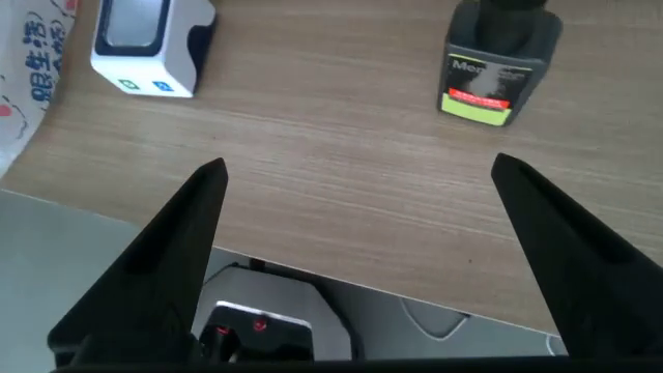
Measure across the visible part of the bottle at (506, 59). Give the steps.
Actual span ≈ 6.3 cm
Opposite edges: (446, 42), (546, 71)
Span in pixels = √((546 − 446)² + (71 − 42)²) = 104 px
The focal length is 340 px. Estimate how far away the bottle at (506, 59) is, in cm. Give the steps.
Depth = focal length × actual span ÷ span in pixels = 340 × 6.3 ÷ 104 = 20.6 cm
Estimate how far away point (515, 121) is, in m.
0.30
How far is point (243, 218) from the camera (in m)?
0.33
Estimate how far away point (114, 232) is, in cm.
119.8
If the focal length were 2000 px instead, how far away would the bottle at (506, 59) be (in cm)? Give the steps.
Depth = focal length × actual span ÷ span in pixels = 2000 × 6.3 ÷ 104 = 121.2 cm
